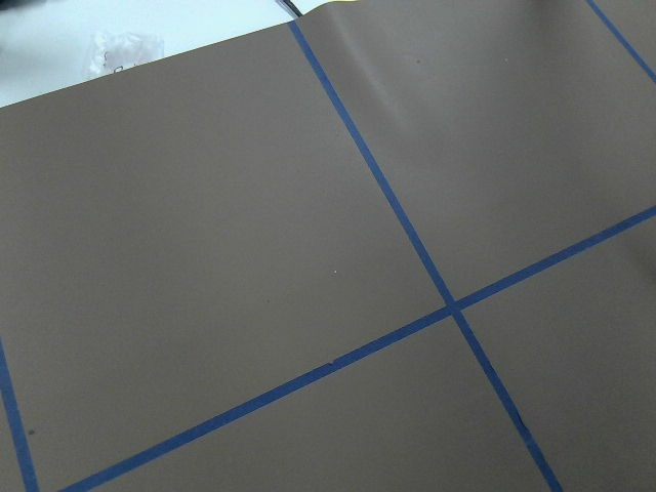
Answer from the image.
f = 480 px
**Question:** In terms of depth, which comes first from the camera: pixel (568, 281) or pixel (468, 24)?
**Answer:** pixel (568, 281)

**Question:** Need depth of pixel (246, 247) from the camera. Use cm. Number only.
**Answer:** 48.4

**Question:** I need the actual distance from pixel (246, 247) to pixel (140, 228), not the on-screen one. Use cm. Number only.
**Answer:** 10.9

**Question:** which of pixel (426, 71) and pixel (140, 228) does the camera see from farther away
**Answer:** pixel (426, 71)

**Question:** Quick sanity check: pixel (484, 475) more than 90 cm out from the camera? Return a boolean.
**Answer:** false

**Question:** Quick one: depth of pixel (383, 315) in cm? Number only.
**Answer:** 47.0

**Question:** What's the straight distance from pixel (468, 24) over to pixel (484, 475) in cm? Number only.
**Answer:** 53.0

